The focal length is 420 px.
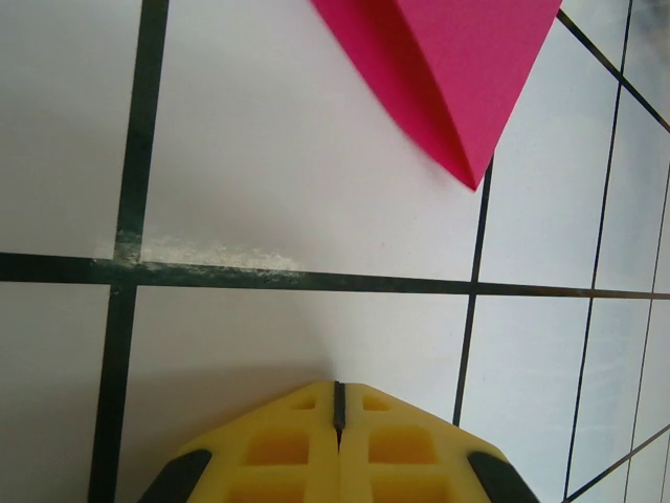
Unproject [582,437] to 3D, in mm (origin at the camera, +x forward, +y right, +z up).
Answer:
(202, 123, -90)

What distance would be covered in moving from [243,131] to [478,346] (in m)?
0.101

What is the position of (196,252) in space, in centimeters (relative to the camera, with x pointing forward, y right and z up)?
(7.3, -2.4, 0.0)

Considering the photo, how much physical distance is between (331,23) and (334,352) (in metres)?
0.072

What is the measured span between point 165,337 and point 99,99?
3.9 centimetres

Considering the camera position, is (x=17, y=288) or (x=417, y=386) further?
(x=417, y=386)

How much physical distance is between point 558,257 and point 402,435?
0.126 meters

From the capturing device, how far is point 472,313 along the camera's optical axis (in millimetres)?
130

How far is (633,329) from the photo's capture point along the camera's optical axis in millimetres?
238

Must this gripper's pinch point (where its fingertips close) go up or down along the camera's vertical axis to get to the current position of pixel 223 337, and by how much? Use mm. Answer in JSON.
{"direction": "up", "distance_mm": 18}

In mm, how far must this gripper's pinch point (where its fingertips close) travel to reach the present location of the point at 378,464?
34

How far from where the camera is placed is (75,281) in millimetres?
62

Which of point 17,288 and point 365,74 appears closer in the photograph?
point 17,288

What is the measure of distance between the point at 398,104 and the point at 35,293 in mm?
82

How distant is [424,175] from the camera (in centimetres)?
11.0

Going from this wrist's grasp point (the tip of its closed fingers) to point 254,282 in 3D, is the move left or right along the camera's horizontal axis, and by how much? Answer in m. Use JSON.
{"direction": "left", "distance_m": 0.017}

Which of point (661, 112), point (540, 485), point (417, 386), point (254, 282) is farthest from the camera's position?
point (661, 112)

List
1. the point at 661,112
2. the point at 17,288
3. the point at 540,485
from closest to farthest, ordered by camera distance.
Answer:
1. the point at 17,288
2. the point at 540,485
3. the point at 661,112

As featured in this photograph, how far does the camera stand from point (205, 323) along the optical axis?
7.6 cm

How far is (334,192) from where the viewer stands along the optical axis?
91 mm

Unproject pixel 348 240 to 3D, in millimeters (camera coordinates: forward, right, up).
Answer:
(95, 3, 3)

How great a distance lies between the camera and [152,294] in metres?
0.069

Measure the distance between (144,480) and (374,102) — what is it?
0.089 m

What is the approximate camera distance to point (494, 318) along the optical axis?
13.9 cm

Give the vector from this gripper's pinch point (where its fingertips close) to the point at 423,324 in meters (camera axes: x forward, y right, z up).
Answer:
(0.022, 0.024, 0.015)

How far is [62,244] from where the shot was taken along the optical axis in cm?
6.0

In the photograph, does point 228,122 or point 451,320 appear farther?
point 451,320
